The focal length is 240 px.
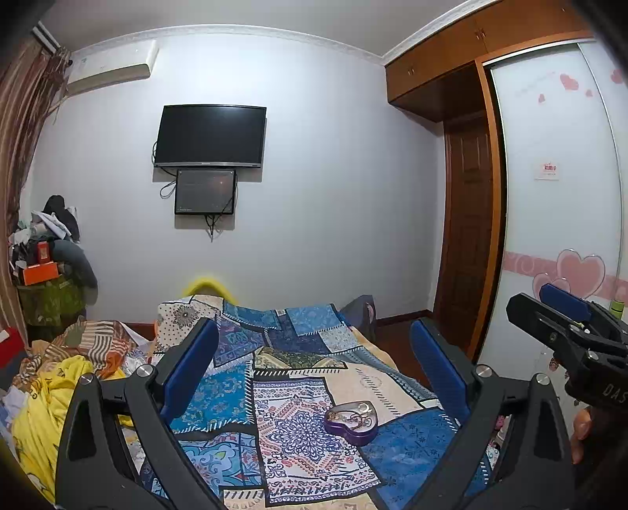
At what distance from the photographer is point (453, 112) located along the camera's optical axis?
167.6cm

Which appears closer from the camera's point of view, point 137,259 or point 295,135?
point 137,259

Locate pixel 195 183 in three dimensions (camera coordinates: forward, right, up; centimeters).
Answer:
(134.3, -74.9, 43.9)

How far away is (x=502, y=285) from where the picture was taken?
1.003 metres

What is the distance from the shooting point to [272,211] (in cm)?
162.1

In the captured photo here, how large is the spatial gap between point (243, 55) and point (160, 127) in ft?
2.784

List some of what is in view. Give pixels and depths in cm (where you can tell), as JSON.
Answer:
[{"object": "purple heart-shaped jewelry box", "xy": [352, 421], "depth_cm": 36.5}, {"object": "yellow garment", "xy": [47, 408]}, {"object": "TV", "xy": [211, 135], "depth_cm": 132.6}, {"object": "cluttered stand", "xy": [47, 259]}, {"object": "wardrobe", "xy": [557, 196]}, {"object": "patchwork bedspread", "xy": [291, 377], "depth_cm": 51.2}]

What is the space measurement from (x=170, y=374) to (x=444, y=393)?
0.110 metres

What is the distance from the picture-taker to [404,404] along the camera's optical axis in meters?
0.412

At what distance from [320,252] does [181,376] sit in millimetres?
1718

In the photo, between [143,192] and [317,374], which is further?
[143,192]

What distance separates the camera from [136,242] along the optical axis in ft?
4.306

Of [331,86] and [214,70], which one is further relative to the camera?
[331,86]

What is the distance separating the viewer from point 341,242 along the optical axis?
1.838 metres

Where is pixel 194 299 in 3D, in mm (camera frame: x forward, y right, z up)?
(842, -468, -183)

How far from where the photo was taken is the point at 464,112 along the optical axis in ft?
5.283

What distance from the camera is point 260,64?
54.87 inches

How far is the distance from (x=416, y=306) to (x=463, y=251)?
746mm
